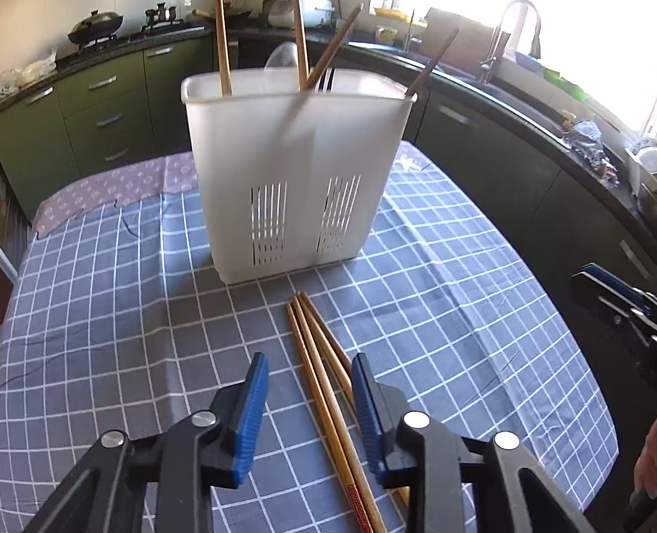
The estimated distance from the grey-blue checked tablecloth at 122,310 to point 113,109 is 152 cm.
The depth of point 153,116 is 131 cm.
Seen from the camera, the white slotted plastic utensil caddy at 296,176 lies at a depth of 18 cm.
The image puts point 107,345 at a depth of 19 cm.
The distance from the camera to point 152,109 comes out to 128 cm.
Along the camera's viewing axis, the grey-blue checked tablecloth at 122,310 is 21 cm out.
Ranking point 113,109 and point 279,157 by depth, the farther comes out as point 113,109.
